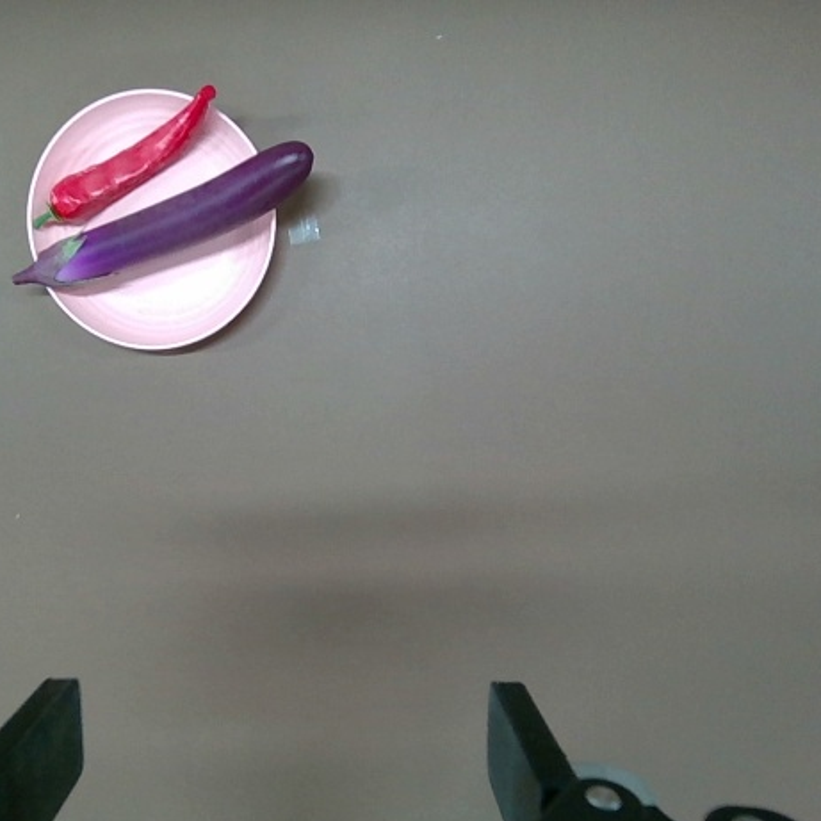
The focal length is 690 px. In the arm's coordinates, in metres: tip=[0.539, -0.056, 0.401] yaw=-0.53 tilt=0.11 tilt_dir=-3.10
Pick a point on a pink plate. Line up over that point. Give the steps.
Pink plate: pixel (155, 305)
Going straight down, the gripper lands at: (363, 438)
Error right in the picture ≈ -0.167 m
Error up in the picture ≈ 0.111 m
Picture right, in the arm's axes = (cos(yaw), sin(yaw)) = (cos(-0.53), sin(-0.53)) = (0.863, -0.506)
Picture up, in the arm's axes = (-sin(yaw), cos(yaw)) = (0.506, 0.863)
Move = error right × picture right + error up × picture up = -0.167 × (0.863, -0.506) + 0.111 × (0.506, 0.863) = (-0.088, 0.180) m
Target = tip + move = (0.539, -0.056) + (-0.088, 0.180) = (0.451, 0.124) m
Distance to move = √((-0.088)² + 0.180²) = 0.200 m
Lined up before moving (within 0.02 m)? 0.200 ≥ 0.02, so no
